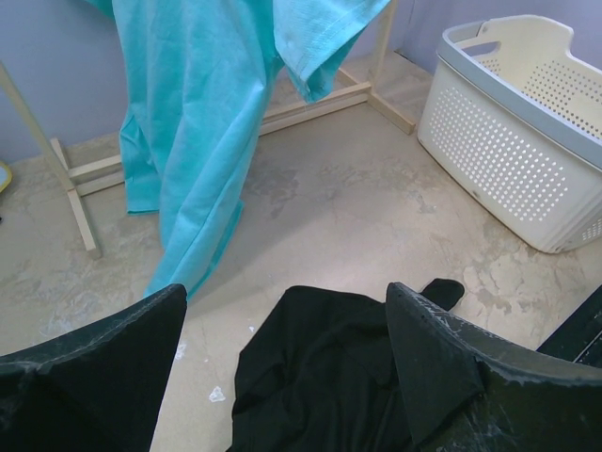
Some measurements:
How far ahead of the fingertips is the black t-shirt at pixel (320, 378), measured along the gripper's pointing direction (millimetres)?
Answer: The black t-shirt at pixel (320, 378) lies ahead of the gripper tips, along the gripper axis, by 56 mm.
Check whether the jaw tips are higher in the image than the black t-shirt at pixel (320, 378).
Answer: Yes.
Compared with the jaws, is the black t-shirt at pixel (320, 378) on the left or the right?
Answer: Measured against the claw, the black t-shirt at pixel (320, 378) lies right.
